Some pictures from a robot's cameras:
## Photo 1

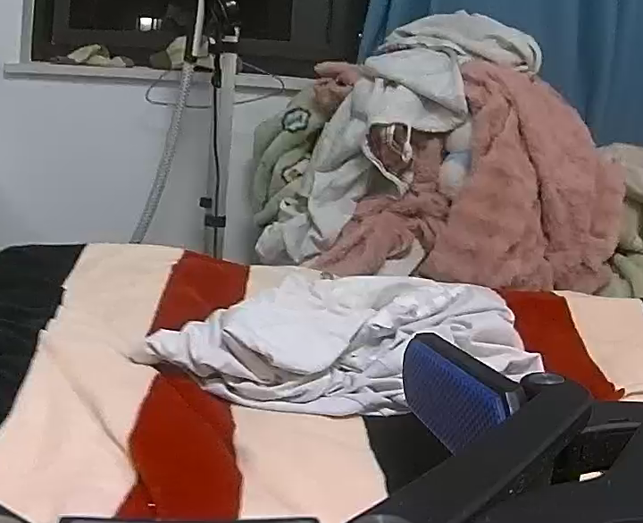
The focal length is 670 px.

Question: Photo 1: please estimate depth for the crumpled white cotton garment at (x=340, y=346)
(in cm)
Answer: ~60.1cm

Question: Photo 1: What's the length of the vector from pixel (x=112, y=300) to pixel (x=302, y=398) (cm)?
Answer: ~22.9cm

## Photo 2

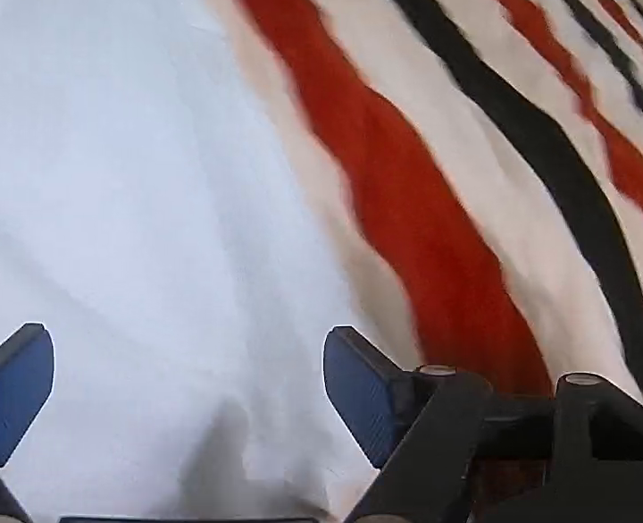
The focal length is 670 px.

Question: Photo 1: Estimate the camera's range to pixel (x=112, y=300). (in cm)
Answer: ~64.9cm

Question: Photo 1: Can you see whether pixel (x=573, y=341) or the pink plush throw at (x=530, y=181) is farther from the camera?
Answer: the pink plush throw at (x=530, y=181)

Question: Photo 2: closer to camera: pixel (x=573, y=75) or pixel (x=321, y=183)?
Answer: pixel (x=321, y=183)

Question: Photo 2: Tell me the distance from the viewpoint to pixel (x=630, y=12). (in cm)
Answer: ~105.0cm

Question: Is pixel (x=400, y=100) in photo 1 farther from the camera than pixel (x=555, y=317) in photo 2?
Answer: yep

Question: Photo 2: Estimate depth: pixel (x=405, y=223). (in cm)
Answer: ~37.3cm

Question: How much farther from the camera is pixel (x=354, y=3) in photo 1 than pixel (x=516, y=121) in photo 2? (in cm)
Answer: 125.0cm

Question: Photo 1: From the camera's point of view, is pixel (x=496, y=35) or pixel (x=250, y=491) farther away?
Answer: pixel (x=496, y=35)

